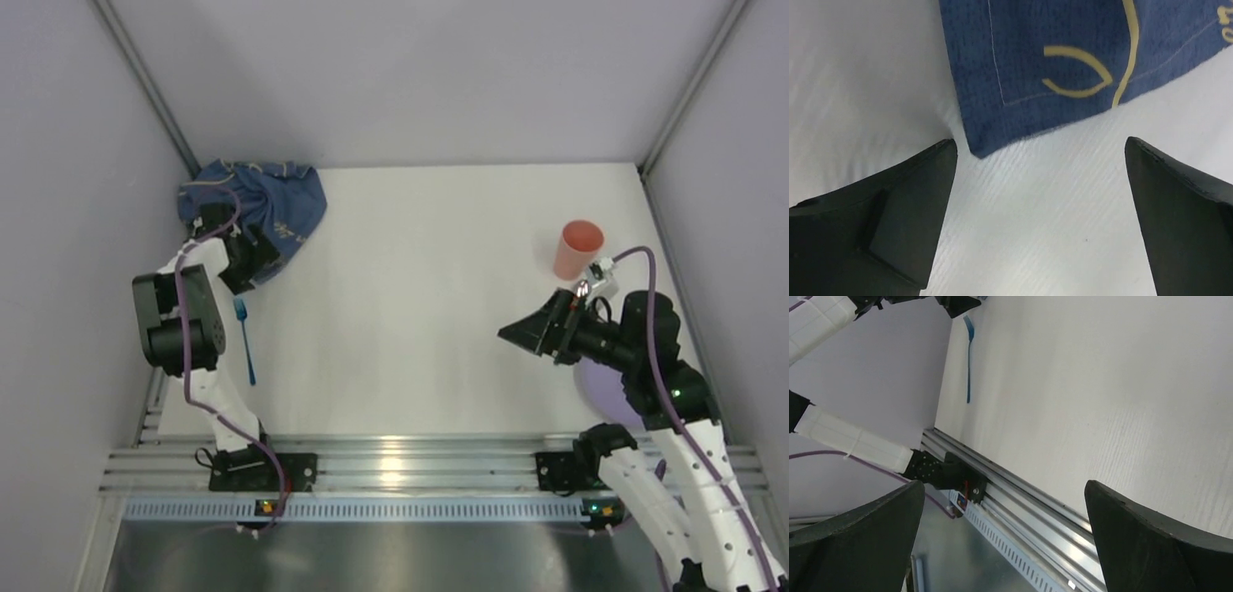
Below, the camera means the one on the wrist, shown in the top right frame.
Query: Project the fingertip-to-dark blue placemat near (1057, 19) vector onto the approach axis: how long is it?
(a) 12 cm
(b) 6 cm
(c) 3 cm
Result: c
